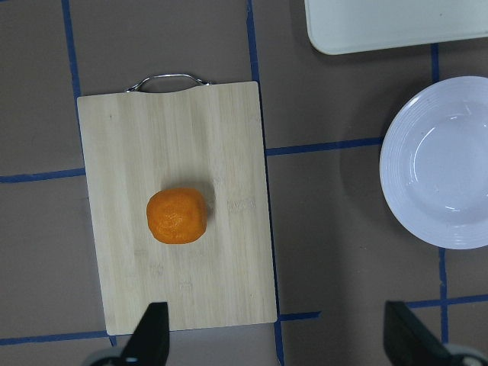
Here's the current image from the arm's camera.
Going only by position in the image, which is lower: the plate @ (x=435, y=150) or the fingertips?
the fingertips
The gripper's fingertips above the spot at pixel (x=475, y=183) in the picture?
no
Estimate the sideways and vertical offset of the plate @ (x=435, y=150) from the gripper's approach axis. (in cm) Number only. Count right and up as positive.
23.8, 6.7
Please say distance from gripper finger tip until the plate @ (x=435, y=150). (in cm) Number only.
40.9
